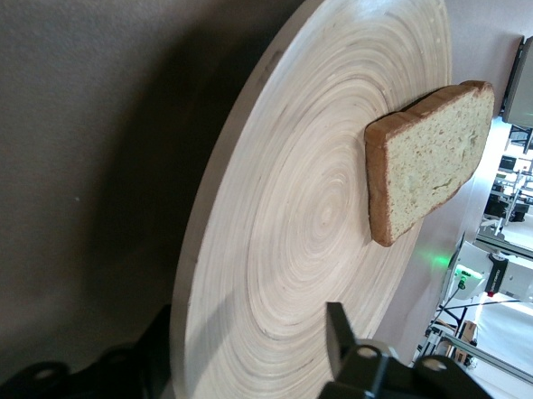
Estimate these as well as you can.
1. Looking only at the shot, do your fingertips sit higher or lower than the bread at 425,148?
lower
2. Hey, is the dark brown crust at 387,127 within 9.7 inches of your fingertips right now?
yes
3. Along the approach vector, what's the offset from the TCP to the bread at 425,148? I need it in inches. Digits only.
4.6
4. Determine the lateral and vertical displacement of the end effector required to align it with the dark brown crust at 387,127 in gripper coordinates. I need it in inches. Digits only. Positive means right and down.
3.5, -3.8
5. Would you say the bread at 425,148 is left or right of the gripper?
right
